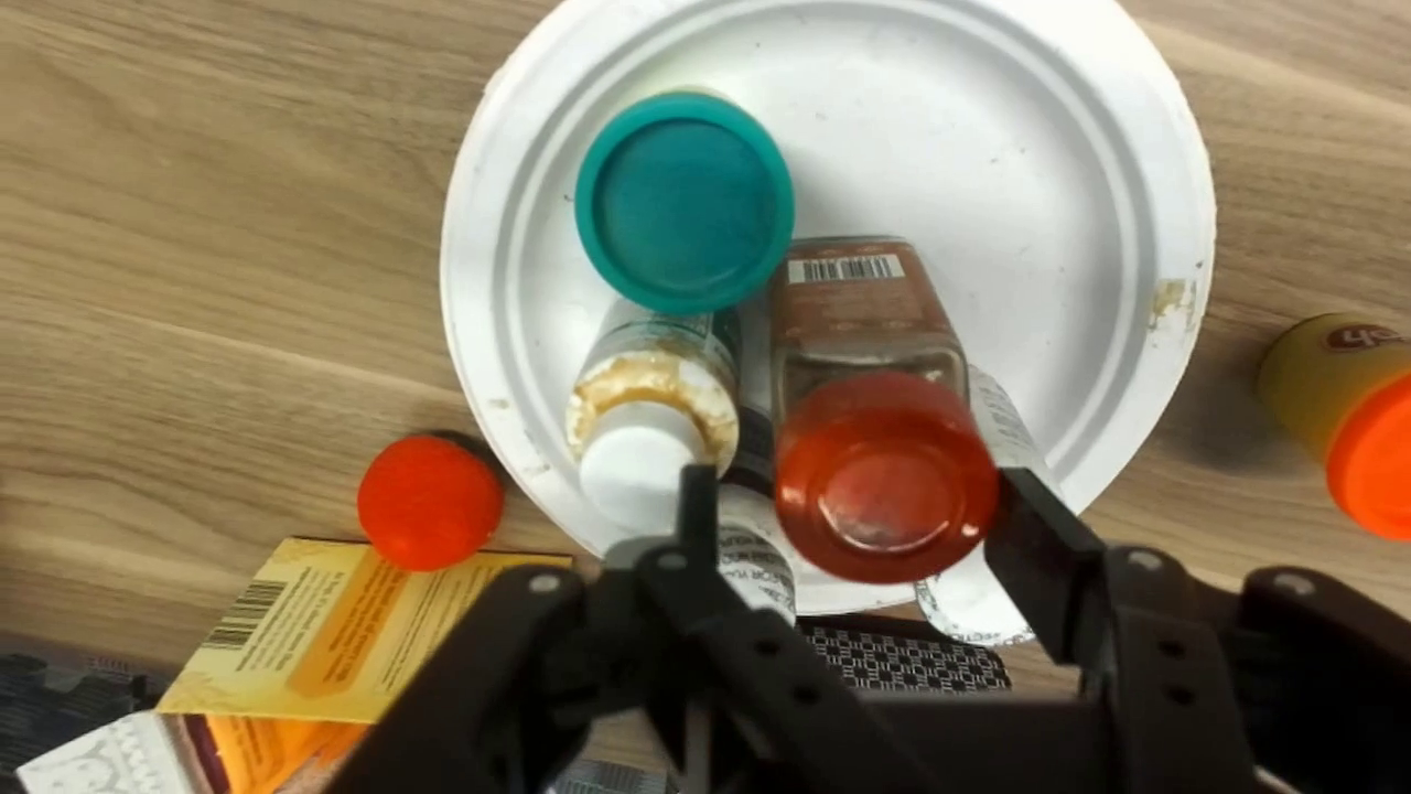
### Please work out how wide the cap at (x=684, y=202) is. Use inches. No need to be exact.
2 in

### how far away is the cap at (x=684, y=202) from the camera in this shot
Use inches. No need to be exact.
7 in

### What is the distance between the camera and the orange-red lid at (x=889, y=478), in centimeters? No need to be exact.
15 cm

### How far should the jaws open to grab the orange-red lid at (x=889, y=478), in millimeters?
42 mm

